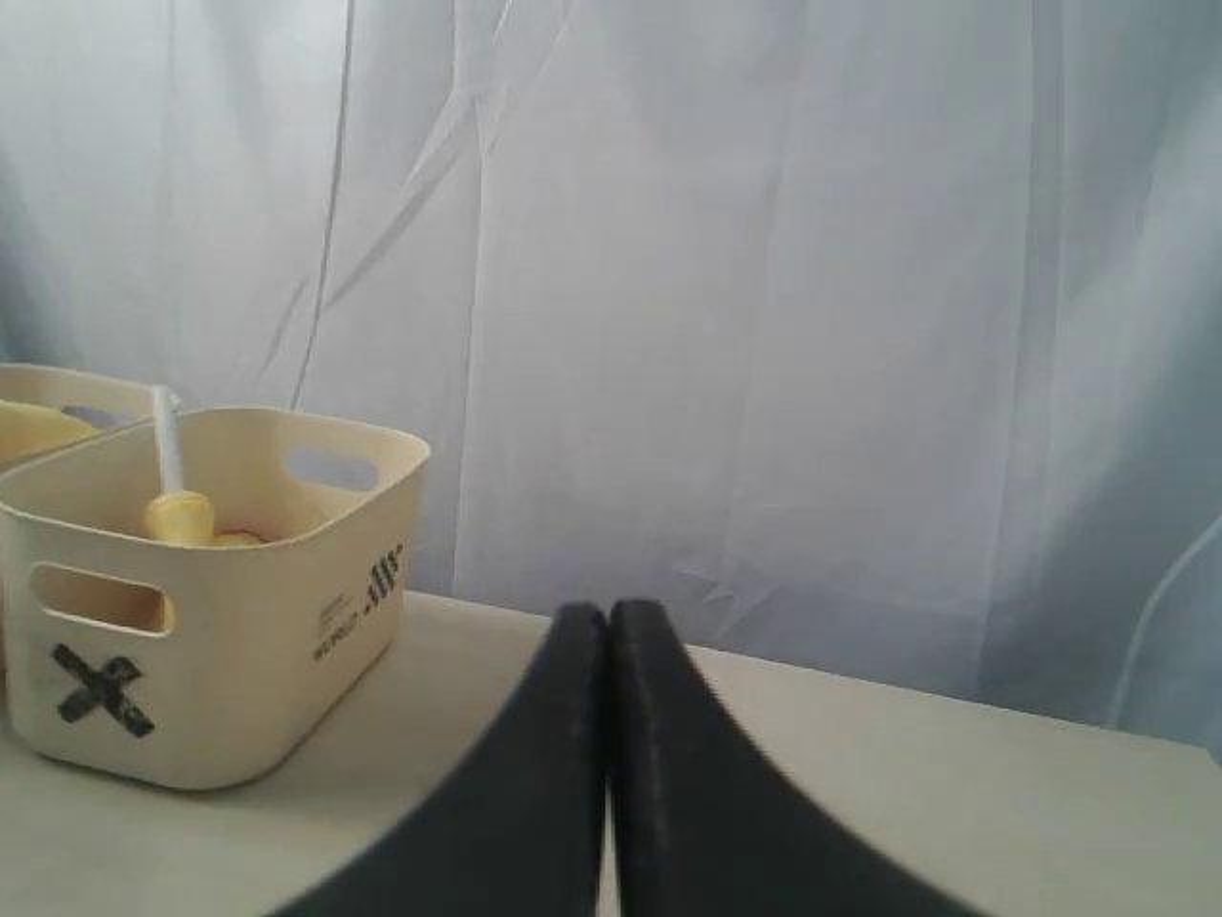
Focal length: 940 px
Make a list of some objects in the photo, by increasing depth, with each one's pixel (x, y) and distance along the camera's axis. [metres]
1. beige plastic basket: [128, 654], 0.465 m
2. yellow toy with white handle: [180, 516], 0.560 m
3. beige plastic basket: [104, 402], 0.706 m
4. white plastic curtain: [877, 339], 0.751 m

